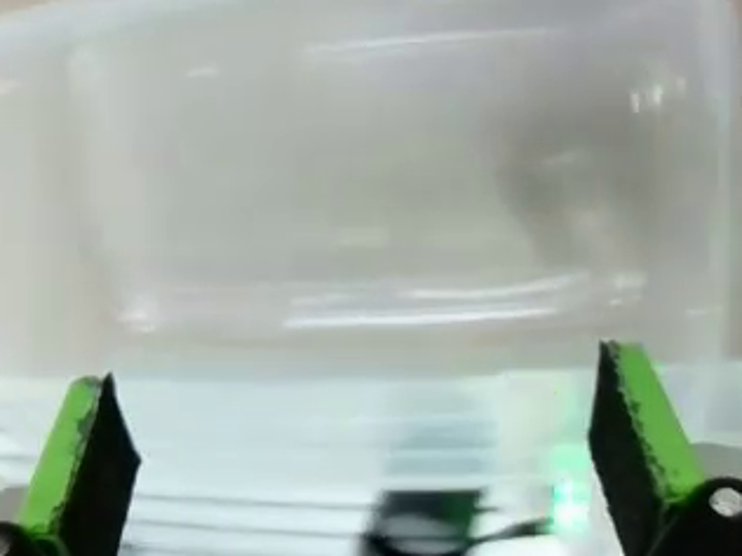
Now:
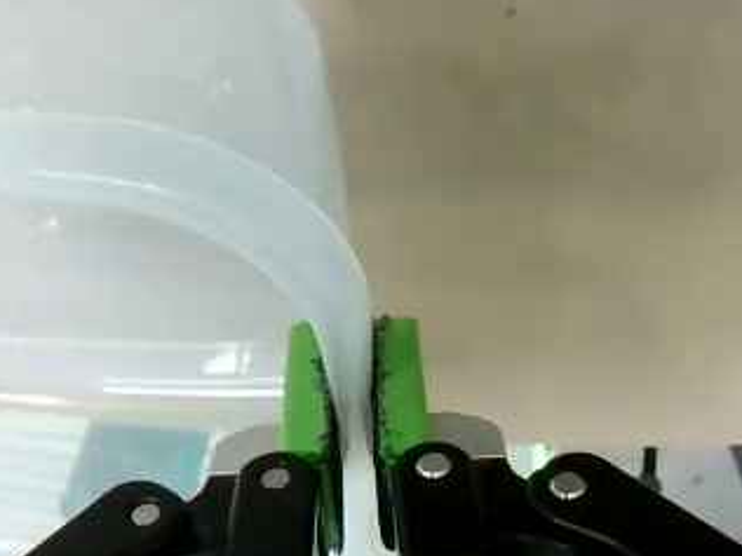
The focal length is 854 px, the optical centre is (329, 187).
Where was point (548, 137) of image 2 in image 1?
out of view
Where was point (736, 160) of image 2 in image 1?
out of view
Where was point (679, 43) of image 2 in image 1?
out of view
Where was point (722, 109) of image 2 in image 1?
out of view
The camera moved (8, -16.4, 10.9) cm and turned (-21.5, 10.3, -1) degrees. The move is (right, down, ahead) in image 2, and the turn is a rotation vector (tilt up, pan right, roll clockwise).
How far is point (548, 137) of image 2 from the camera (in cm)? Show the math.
Same point in image 1: out of view, so can't triangulate
Depth ≈ 21.6 cm
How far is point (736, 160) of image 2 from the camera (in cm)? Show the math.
Same point in image 1: out of view, so can't triangulate
Depth ≈ 21.4 cm
